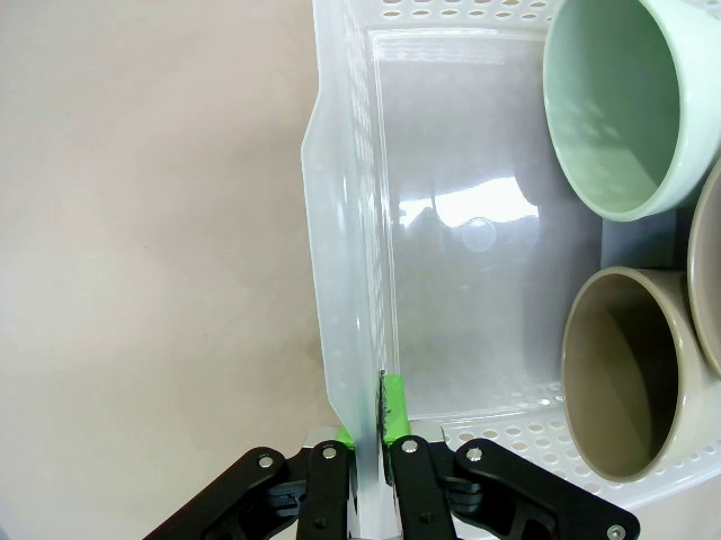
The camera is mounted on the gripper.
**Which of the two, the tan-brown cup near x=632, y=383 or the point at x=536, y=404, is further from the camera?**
point at x=536, y=404

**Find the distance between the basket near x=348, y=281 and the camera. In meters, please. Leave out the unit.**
0.100

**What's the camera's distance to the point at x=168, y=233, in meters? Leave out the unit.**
0.178

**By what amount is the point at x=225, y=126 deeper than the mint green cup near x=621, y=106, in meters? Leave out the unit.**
0.040

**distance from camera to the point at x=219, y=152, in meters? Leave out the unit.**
0.168

